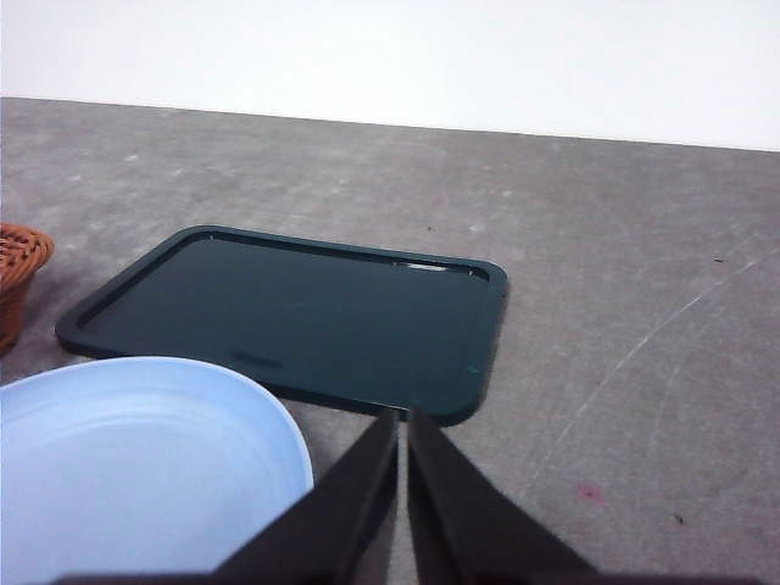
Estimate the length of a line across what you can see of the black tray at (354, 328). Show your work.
Actual span ≈ 26.6 cm
Edges: (103, 287), (491, 347)
Span in pixels = √((491 - 103)² + (347 - 287)²) = 393 px
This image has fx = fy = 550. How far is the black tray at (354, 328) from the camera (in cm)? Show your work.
Distance = focal length × actual span / span in pixels = 550 × 26.6 / 393 = 37.2 cm
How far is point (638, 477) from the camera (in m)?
0.259
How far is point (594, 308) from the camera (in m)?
0.376
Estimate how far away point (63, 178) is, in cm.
58.4
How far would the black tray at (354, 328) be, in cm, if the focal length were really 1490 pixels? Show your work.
Distance = focal length × actual span / span in pixels = 1490 × 26.6 / 393 = 100.8 cm
